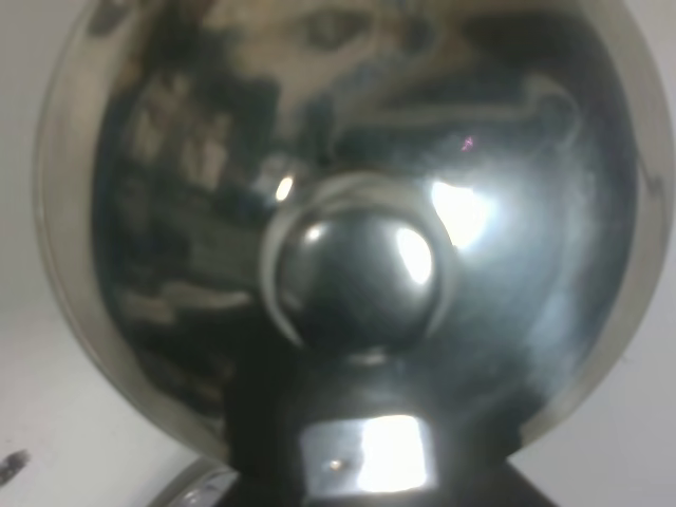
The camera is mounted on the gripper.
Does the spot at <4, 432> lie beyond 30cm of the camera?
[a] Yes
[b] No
b
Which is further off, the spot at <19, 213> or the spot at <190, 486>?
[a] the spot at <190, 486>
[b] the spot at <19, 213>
a
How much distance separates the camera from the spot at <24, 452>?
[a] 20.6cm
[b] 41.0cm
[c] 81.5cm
a
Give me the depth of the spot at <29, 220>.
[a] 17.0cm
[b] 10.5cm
a
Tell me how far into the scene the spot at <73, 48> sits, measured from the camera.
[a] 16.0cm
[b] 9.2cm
a
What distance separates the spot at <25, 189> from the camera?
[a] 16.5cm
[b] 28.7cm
a
